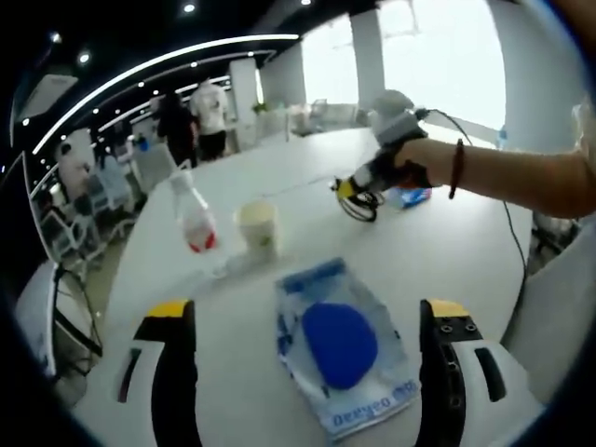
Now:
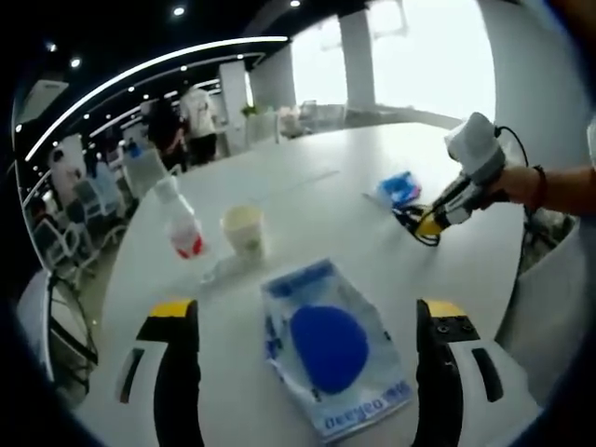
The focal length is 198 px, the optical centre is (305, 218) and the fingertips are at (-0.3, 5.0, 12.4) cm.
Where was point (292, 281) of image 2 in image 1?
[305, 279]
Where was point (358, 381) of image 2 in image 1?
[366, 379]
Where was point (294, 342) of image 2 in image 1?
[306, 338]
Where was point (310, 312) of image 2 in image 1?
[322, 309]
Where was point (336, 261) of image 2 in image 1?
[348, 259]
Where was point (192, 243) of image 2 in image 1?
[205, 238]
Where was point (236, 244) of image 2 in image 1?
[249, 240]
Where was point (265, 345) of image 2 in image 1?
[276, 341]
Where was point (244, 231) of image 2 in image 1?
[257, 227]
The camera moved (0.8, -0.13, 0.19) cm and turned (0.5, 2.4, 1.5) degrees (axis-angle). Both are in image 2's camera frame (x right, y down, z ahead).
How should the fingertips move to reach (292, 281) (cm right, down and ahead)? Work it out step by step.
In image 1: (305, 279)
Lens distortion: small
Corrected for the turn = (305, 279) rotated by (-0.5, -2.4, -1.5) degrees = (298, 281)
Disparity in x = 298 - 292 = 6 px, too small to triangulate
Depth ≈ 24.2 cm
Right of the camera ≈ -1.7 cm
Down from the camera ≈ 8.0 cm
Offset = (right, down, depth) - fingertips = (-1.7, 8.0, 24.2) - (-0.3, 5.0, 12.4) = (-1.4, 3.0, 11.8) cm
Would closing now pinch that exact spot? no
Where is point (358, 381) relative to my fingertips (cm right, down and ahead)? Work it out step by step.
In image 1: (366, 379)
Lens distortion: too large to triangulate
Depth ≈ 14.3 cm
Right of the camera ≈ 5.2 cm
Down from the camera ≈ 16.4 cm
Offset = (right, down, depth) - fingertips = (5.2, 16.4, 14.3) - (-0.3, 5.0, 12.4) = (5.5, 11.4, 1.9) cm
Would closing now pinch that exact spot? no
